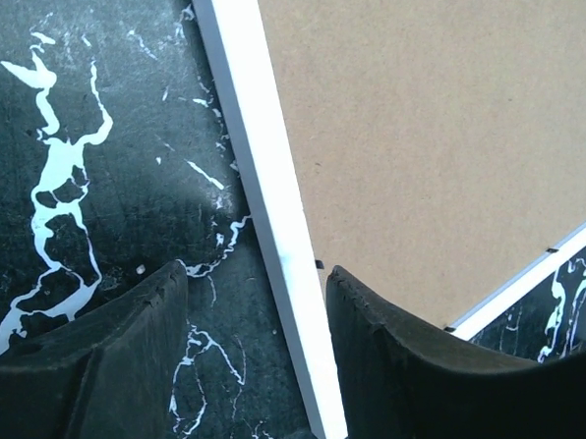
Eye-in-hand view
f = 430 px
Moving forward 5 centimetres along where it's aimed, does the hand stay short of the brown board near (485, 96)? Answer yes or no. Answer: Yes
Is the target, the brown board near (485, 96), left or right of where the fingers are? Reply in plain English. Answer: With the gripper as reference, the brown board near (485, 96) sits to the right.
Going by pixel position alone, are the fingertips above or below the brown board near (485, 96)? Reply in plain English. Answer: The fingertips appear below the brown board near (485, 96) in the picture.
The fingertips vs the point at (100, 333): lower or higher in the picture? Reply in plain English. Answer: In the picture, the fingertips appear higher than the point at (100, 333).
